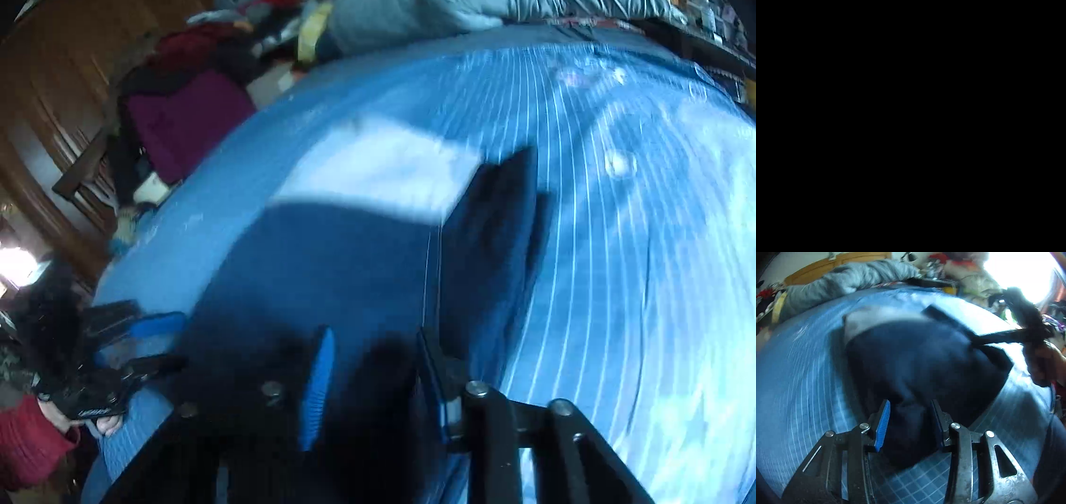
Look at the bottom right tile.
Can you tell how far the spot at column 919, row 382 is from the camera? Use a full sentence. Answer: The depth of the spot at column 919, row 382 is 0.162m.
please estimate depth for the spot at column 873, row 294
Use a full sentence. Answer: In camera coordinates, the spot at column 873, row 294 has a depth of 0.703m.
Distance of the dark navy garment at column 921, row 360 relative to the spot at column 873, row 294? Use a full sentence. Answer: The distance of the spot at column 873, row 294 from the dark navy garment at column 921, row 360 is about 0.834m.
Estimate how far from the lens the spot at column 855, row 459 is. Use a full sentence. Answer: Measured from the camera, the spot at column 855, row 459 is 0.048m away.
